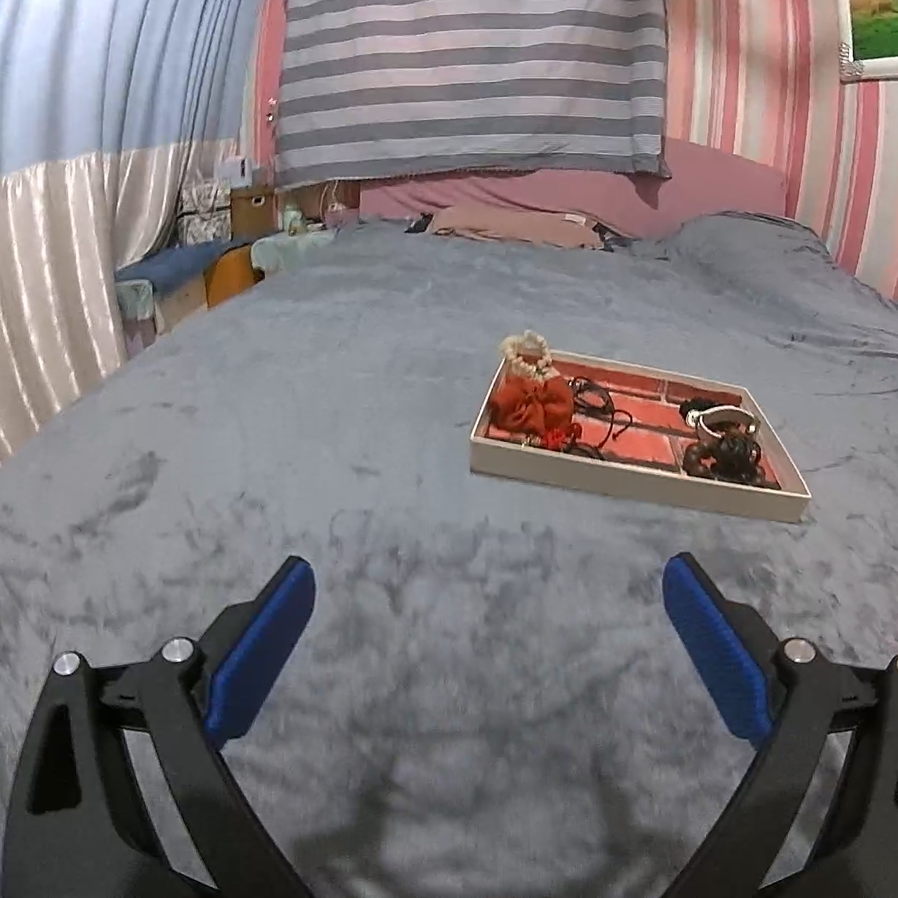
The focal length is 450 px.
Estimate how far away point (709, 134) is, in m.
1.601
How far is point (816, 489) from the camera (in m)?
0.401
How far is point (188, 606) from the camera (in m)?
0.240
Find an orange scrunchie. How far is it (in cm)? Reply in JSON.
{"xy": [535, 408], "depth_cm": 44.5}
